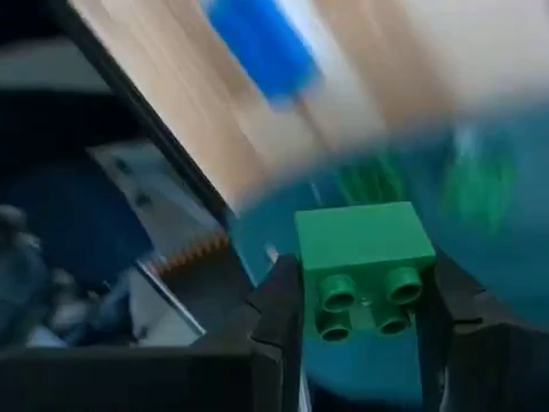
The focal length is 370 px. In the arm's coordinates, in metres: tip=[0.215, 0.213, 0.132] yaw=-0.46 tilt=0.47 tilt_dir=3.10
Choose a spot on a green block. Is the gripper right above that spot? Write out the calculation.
Green block: at (364, 272)
Going straight down, the gripper lands at: (335, 272)
Error right in the image ≈ 0.012 m
Error up in the image ≈ 0.015 m
Image right, in the arm's axes = (cos(yaw), sin(yaw)) = (cos(-0.46), sin(-0.46)) = (0.896, -0.444)
Image up, in the arm's axes = (-sin(yaw), cos(yaw)) = (0.444, 0.896)
Move = error right × image right + error up × image up = 0.012 × (0.896, -0.444) + 0.015 × (0.444, 0.896) = (0.017, 0.008) m
Target = tip + move = (0.215, 0.213) + (0.017, 0.008) = (0.232, 0.221) m
Distance to move = √(0.017² + 0.008²) = 0.019 m
Lined up (within 0.02 m)? 0.019 < 0.02, so yes
